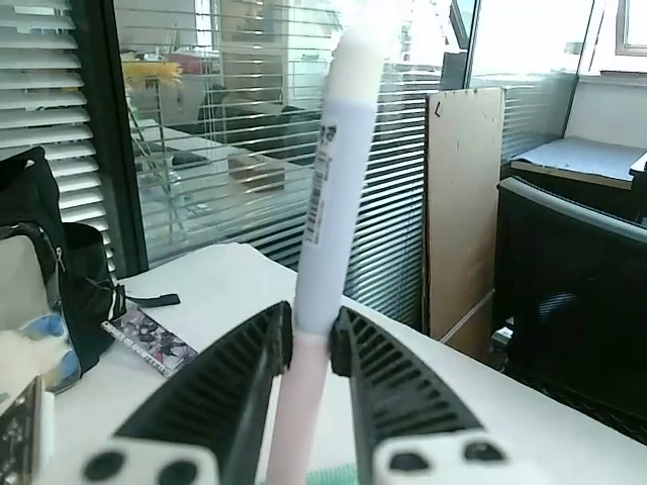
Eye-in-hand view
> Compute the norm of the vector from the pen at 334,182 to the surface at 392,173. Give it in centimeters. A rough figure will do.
about 100 cm
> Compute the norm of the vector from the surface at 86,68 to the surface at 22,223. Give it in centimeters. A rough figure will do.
about 26 cm
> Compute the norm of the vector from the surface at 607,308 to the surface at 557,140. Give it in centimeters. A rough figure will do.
about 127 cm
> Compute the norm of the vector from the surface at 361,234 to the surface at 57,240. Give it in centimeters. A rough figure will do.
about 73 cm
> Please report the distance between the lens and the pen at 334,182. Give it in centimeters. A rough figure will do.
about 12 cm
